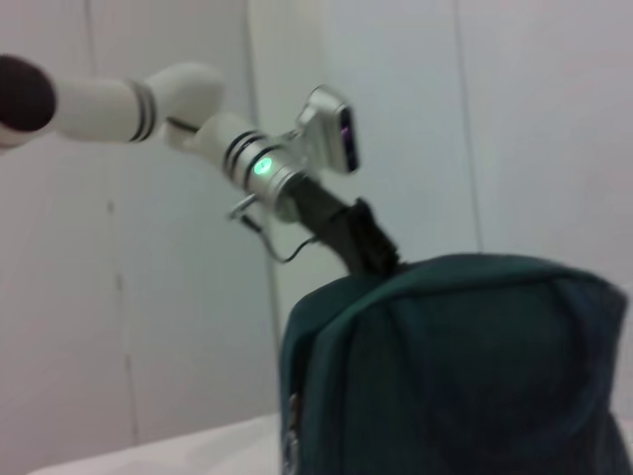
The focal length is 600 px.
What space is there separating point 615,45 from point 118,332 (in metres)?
1.156

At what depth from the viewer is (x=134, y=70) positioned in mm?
1361

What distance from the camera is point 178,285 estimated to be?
4.589 ft

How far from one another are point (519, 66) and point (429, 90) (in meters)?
0.161

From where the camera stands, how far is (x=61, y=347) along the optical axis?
133.7cm

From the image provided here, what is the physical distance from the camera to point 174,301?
4.586 ft

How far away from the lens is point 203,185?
140.7 centimetres

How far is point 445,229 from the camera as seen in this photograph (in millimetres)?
824

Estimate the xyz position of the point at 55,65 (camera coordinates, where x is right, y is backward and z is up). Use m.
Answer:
(-0.582, -1.318, 0.378)

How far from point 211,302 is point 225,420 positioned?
0.286 metres

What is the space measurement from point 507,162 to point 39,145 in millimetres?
1034

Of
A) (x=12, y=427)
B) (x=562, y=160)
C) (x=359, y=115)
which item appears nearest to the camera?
(x=562, y=160)

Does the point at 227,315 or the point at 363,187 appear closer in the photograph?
the point at 363,187

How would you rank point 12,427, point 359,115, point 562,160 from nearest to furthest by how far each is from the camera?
point 562,160 < point 359,115 < point 12,427

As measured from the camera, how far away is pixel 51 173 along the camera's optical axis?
4.333ft

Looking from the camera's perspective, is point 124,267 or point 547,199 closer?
point 547,199

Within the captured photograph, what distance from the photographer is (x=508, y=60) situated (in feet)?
2.272

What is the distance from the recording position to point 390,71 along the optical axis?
89.6 centimetres

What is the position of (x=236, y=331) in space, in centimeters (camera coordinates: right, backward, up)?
(-20.7, -143.8, -22.0)

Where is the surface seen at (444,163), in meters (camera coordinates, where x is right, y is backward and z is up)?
(0.164, -0.811, 0.102)

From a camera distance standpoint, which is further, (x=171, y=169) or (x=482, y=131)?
(x=171, y=169)

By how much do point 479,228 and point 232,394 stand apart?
34.70 inches

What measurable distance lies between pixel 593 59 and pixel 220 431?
600 millimetres
